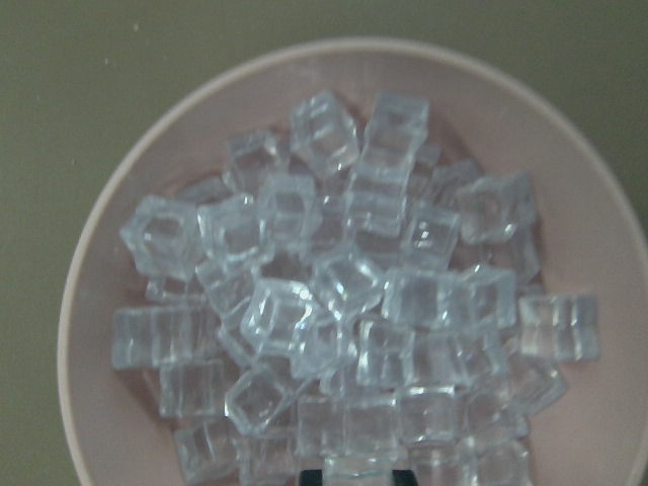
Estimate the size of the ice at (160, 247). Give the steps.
Physical span ≈ 3.1 cm
Edges: (156, 276), (167, 200)
Span in the image = sqrt((167 - 156)^2 + (276 - 200)^2) = 77 px
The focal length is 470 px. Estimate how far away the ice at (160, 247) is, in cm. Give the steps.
Distance from the camera = focal length * physical span / span in the image = 470 * 3.1 / 77 = 18.9 cm
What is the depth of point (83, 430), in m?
0.169
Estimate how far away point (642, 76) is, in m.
0.261
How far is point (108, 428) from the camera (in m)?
0.178
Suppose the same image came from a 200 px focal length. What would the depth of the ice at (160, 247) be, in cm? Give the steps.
Distance from the camera = focal length * physical span / span in the image = 200 * 3.1 / 77 = 8.1 cm
